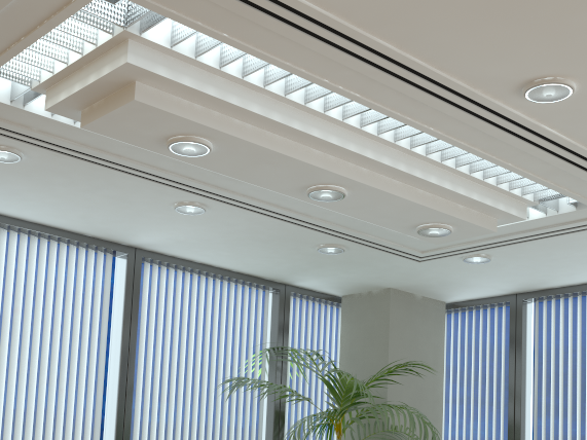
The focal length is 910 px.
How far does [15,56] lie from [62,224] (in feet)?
8.89

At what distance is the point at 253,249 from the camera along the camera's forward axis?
7.09 m

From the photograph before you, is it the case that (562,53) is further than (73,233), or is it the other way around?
(73,233)

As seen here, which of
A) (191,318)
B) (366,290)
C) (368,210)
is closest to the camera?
(368,210)

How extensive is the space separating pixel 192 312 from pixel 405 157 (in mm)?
3103

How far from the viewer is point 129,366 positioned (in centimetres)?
690

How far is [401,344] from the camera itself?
321 inches

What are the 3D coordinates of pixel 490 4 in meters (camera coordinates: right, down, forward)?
(0.72, -0.78, 3.58)

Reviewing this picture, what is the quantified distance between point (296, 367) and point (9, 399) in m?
2.91

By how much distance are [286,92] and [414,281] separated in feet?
12.6

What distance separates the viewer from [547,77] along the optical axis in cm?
413

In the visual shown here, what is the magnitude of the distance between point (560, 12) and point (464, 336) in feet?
17.9

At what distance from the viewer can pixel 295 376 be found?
27.1 feet

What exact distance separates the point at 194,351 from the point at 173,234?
1.26m

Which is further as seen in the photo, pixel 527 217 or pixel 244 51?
pixel 527 217

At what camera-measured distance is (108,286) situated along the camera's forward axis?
705 centimetres

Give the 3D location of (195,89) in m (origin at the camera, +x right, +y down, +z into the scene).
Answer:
(-0.43, -0.56, 4.11)

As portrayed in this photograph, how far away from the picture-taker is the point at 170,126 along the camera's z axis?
4300 mm

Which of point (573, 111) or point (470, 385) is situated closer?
point (573, 111)

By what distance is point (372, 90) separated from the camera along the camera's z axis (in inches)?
170

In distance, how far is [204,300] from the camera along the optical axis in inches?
304

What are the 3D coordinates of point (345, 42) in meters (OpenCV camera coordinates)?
(0.21, -0.70, 3.85)

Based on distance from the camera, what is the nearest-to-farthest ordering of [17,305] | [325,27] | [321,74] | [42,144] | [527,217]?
1. [325,27]
2. [321,74]
3. [42,144]
4. [527,217]
5. [17,305]
